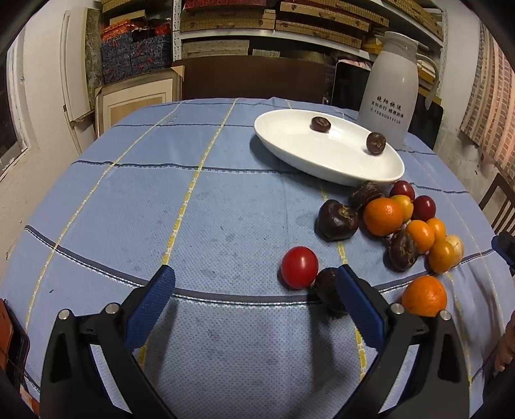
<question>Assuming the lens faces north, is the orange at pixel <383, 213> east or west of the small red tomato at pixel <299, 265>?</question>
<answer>east</answer>
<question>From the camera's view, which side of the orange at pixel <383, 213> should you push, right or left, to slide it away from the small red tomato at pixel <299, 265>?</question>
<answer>left</answer>
